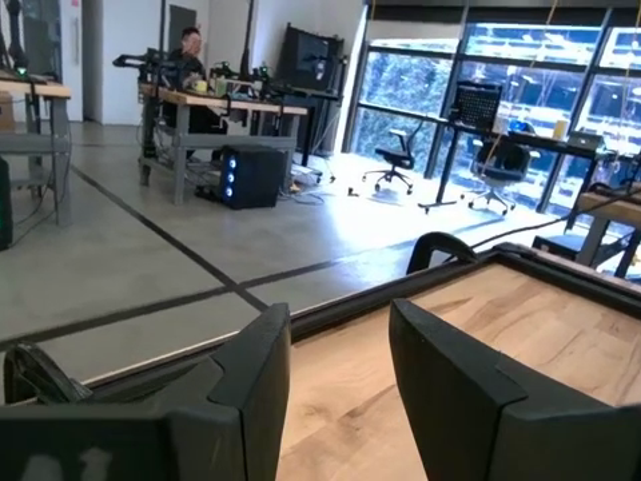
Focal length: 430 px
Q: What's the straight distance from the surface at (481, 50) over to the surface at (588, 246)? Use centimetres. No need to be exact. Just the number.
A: 345
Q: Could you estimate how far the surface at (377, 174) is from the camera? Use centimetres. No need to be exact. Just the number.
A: 515
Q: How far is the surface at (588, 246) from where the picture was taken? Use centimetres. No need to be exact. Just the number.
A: 184
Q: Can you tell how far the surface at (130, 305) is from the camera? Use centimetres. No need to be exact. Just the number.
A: 191
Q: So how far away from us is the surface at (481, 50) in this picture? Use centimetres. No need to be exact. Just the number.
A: 459
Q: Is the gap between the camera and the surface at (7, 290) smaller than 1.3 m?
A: No.
